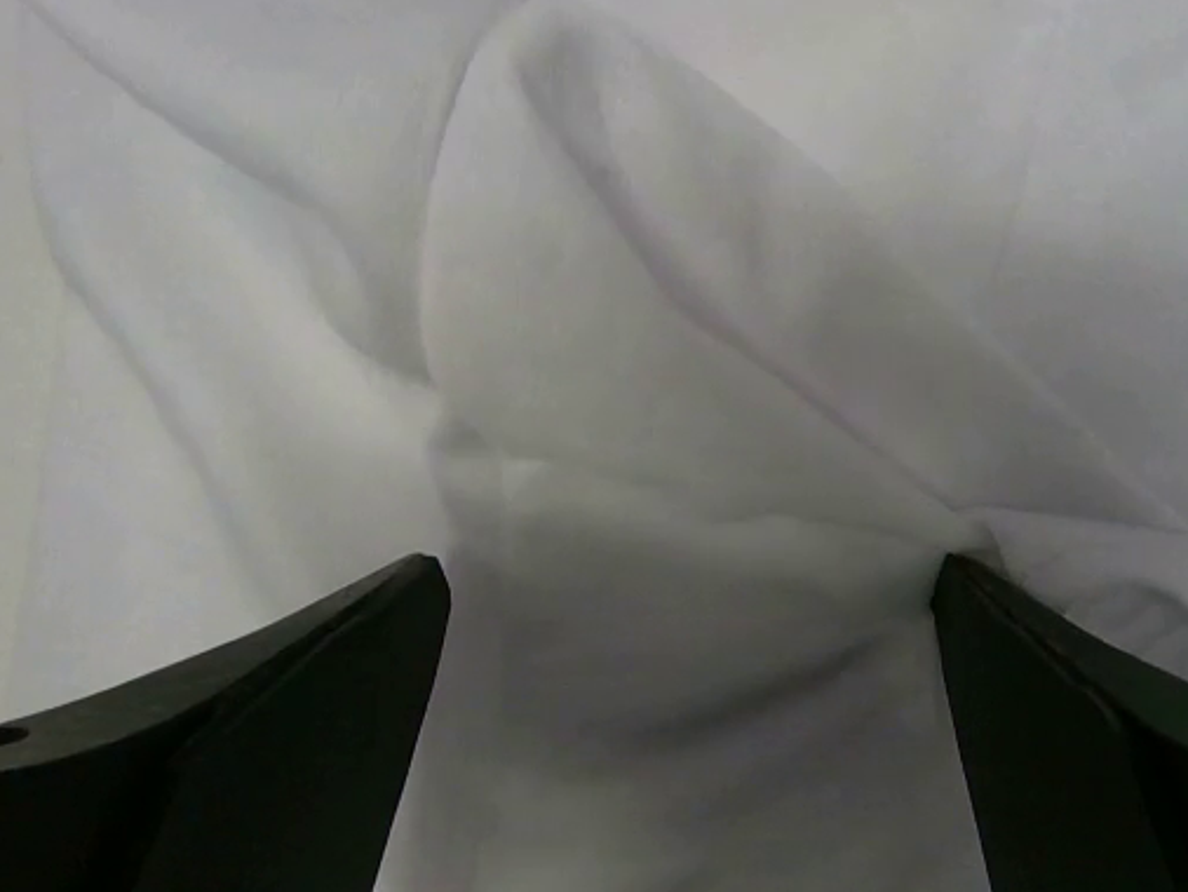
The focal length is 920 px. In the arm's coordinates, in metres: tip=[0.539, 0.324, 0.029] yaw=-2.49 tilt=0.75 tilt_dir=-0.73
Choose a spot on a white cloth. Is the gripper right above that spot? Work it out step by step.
White cloth: at (684, 350)
Going straight down, the gripper lands at: (689, 581)
Gap right in the image: about -0.001 m
Gap up in the image: about 0.037 m
Image right, in the arm's axes = (cos(yaw), sin(yaw)) = (cos(-2.49), sin(-2.49)) = (-0.795, -0.606)
Image up, in the arm's axes = (-sin(yaw), cos(yaw)) = (0.606, -0.795)
Move = gap right * image right + gap up * image up = -0.001 * (-0.795, -0.606) + 0.037 * (0.606, -0.795) = (0.023, -0.029) m
Goal = tip + move = (0.539, 0.324) + (0.023, -0.029) = (0.562, 0.295) m
Distance to move = sqrt(0.023^2 + (-0.029)^2) = 0.037 m
Lined up (within 0.02 m)? 0.037 >= 0.02, so no
